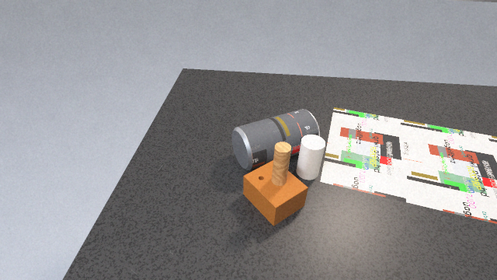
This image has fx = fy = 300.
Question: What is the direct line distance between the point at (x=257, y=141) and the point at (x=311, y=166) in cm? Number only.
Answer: 8.4

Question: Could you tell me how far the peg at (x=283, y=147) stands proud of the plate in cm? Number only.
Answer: 5.6

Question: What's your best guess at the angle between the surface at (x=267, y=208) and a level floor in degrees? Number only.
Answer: 90

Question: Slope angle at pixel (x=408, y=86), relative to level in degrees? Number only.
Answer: 0

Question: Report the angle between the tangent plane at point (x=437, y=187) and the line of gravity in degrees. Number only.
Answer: 90

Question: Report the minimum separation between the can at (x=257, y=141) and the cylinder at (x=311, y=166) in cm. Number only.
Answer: 0.5

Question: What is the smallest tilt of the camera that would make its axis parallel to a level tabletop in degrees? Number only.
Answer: 39

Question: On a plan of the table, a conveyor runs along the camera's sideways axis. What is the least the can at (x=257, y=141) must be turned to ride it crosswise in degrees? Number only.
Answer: 63

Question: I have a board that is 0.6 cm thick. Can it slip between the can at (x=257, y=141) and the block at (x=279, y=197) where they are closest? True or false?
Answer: true

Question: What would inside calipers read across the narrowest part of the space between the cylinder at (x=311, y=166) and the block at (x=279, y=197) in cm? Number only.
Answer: 3.3

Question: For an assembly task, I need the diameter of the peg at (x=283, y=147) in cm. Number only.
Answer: 2.0

